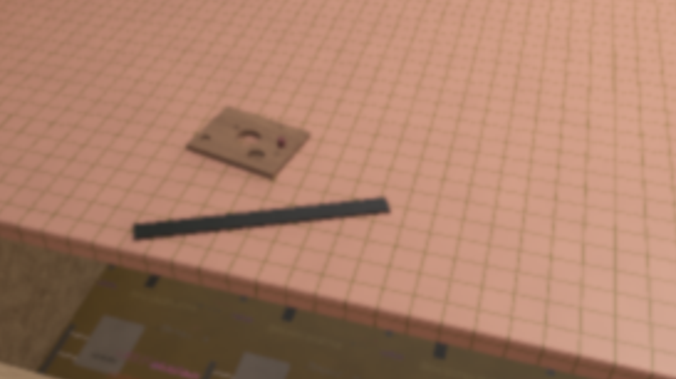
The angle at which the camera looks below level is 40 deg.
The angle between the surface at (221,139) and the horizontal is 1 deg.
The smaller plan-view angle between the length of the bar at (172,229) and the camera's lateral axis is 12 deg.
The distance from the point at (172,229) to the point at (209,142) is 157 mm.
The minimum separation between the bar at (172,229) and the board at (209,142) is 56 mm.
